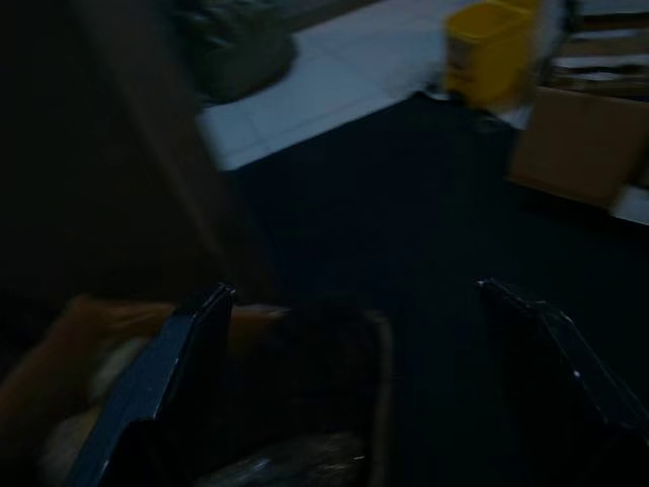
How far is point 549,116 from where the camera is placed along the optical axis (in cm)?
94.7

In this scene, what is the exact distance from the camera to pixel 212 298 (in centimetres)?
9.6

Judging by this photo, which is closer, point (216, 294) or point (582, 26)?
point (216, 294)

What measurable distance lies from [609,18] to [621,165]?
14.01 inches

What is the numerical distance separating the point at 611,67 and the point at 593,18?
0.192 m

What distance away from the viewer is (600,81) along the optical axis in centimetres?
88.2

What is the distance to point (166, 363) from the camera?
2.91 inches

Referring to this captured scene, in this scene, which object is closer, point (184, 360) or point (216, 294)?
point (184, 360)

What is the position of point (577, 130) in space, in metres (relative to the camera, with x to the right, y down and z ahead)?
(0.556, -0.253, 0.924)

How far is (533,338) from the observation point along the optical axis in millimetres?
85

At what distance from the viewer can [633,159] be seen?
88.2 cm

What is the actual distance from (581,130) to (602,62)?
14.1cm

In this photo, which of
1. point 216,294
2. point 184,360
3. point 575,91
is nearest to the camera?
point 184,360

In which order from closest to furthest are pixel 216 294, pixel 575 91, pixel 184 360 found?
pixel 184 360
pixel 216 294
pixel 575 91

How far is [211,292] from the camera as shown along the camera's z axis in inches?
3.88

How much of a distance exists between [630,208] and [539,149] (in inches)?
9.11

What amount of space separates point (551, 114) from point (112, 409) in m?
1.080

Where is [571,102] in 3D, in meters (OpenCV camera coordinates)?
(0.536, -0.311, 0.913)

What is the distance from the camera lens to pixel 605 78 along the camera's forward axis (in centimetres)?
87.7

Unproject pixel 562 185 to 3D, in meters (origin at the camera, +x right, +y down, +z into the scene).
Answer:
(0.555, -0.139, 0.984)

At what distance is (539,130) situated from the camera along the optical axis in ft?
3.178

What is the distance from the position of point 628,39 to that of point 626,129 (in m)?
0.189
